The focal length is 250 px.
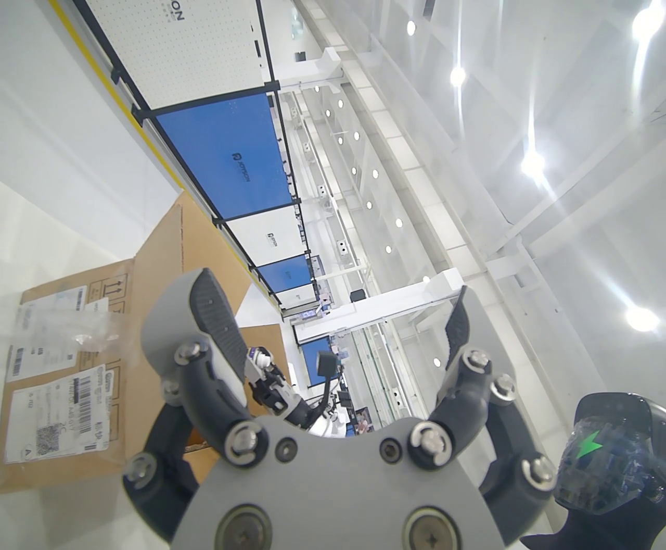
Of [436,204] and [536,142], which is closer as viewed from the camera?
[536,142]

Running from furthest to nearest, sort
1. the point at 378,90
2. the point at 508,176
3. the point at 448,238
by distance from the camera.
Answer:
the point at 378,90
the point at 448,238
the point at 508,176

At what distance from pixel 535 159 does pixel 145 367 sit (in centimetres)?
529.3

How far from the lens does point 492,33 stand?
12.292 feet

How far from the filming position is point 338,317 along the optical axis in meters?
5.877

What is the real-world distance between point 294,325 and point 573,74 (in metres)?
6.640

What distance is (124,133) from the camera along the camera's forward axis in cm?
164.8

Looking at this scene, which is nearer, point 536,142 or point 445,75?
point 536,142

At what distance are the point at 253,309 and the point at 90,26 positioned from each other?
10.926ft

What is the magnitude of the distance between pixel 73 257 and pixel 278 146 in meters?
2.456

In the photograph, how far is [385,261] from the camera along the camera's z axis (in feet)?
25.087

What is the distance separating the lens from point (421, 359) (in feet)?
22.827

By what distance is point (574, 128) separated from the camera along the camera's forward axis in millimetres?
3265

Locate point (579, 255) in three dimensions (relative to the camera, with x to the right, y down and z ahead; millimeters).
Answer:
(3744, -300, 3689)

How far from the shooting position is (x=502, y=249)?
16.005ft

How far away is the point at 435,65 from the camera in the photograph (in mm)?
4983

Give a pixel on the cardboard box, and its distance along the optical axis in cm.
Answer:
(156, 271), 26.2 cm

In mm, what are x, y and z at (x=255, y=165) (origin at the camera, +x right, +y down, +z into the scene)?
(-895, -1156, 2589)
